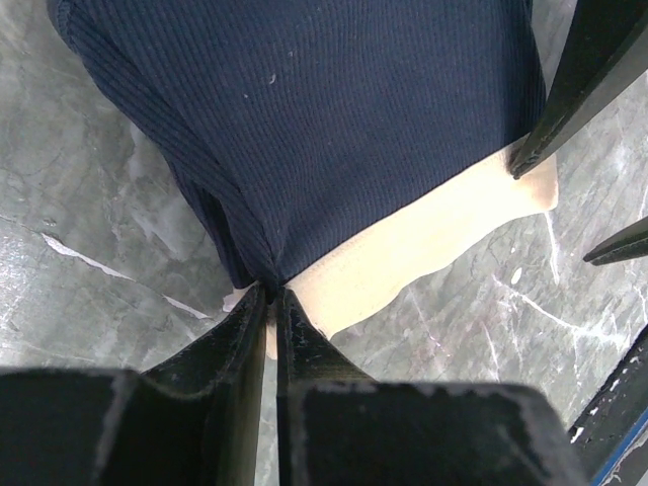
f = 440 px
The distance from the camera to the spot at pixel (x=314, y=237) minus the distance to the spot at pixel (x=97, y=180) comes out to 3 centimetres.
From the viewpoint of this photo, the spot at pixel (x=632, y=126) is 22 centimetres away.
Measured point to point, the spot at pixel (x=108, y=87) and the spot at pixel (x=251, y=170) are 5 centimetres apart.
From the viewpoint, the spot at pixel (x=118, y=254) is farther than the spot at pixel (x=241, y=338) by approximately 3 centimetres.
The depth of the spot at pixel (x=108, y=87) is 11 centimetres.
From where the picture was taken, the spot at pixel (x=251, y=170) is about 13 centimetres away.
